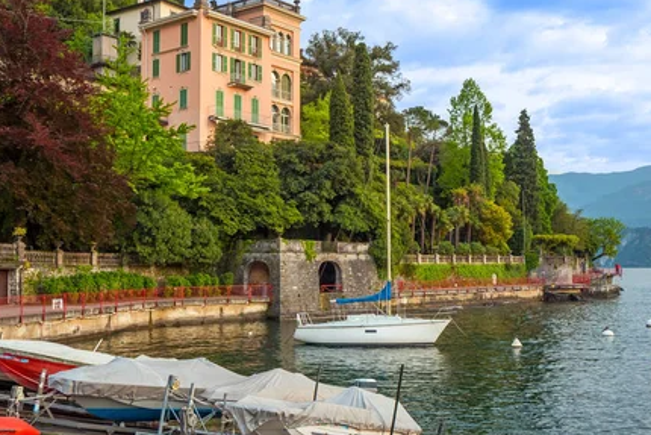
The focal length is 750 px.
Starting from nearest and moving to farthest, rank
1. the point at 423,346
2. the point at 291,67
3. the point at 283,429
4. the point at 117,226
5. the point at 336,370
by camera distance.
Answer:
the point at 283,429 < the point at 336,370 < the point at 423,346 < the point at 117,226 < the point at 291,67

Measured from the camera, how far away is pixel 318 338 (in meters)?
37.6

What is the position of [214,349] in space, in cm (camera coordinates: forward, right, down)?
(3455, -505, 599)

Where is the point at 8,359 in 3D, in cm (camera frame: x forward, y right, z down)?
(1834, -755, 339)

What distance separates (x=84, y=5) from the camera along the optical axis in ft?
239

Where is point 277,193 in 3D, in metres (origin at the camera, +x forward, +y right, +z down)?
(54.14, -3.40, -1.74)

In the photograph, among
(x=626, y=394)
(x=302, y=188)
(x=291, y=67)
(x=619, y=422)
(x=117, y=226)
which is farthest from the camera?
(x=291, y=67)

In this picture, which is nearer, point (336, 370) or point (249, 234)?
point (336, 370)

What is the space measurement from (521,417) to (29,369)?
1318 centimetres

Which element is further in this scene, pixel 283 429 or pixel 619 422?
pixel 619 422

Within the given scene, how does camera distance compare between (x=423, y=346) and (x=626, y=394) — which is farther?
(x=423, y=346)

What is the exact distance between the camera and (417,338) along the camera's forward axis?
37447 mm

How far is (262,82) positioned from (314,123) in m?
7.65

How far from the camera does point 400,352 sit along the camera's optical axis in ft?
117

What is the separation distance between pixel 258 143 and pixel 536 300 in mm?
35879

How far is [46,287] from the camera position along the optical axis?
4131cm

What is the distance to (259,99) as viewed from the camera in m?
66.3

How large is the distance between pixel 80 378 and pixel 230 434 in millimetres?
3315

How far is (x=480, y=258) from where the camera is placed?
253ft

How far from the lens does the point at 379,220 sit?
58310 millimetres

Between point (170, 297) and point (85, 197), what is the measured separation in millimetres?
8452

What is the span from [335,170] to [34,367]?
39005mm

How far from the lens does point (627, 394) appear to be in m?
25.2
